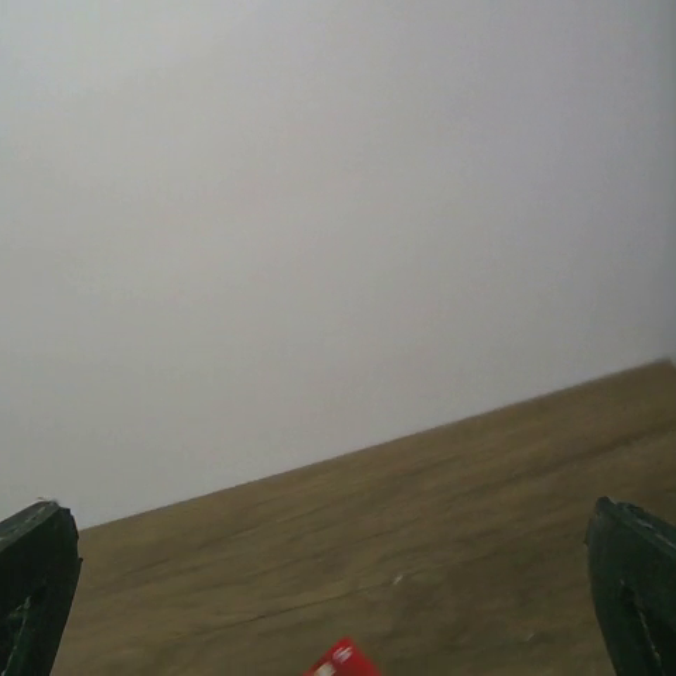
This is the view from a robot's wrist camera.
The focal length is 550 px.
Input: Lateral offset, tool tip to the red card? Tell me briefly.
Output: 1.2cm right, approximately.
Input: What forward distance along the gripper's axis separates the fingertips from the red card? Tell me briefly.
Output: Estimated 18.5cm.
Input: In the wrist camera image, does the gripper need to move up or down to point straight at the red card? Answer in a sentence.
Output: Nudge it down.
